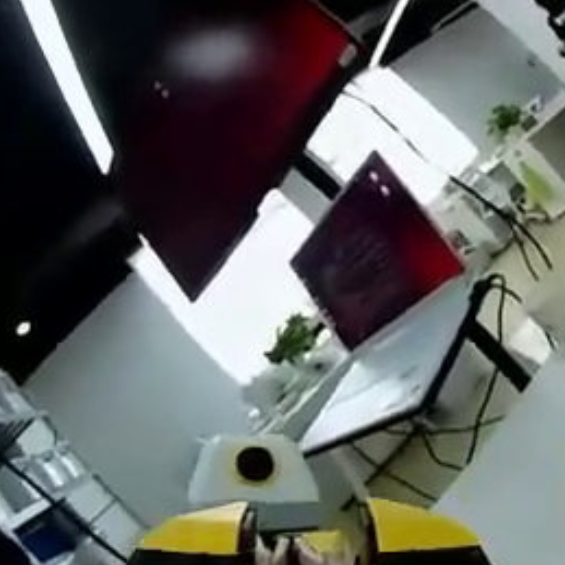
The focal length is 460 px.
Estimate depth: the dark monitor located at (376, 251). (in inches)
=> 29.6 inches
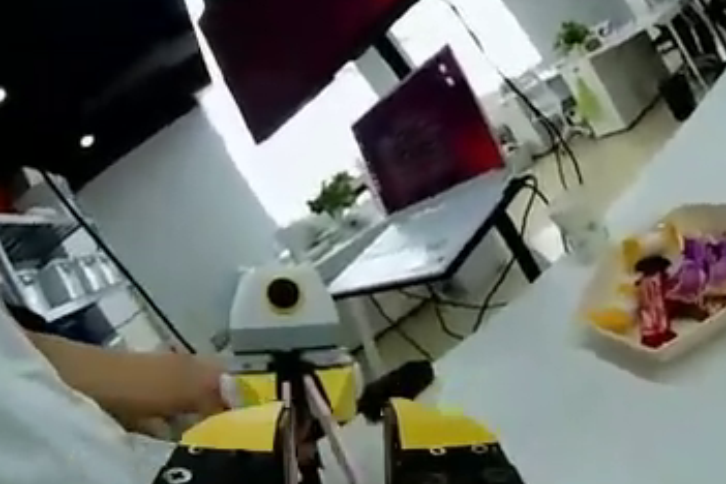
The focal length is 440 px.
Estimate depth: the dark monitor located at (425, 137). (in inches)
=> 31.3 inches
